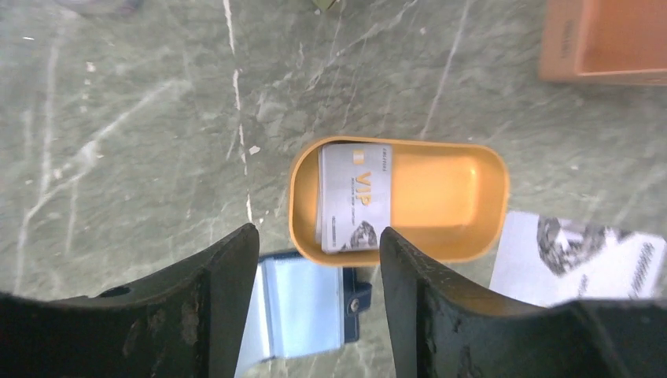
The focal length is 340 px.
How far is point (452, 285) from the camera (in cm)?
8.3
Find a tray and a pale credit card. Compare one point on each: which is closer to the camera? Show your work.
Tray: at (450, 179), depth ≈ 32.4 cm
Pale credit card: at (355, 177), depth ≈ 26.9 cm
Compare the depths: 26.9 < 32.4
Answer: pale credit card
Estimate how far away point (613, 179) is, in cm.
37.5
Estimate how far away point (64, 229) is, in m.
0.259
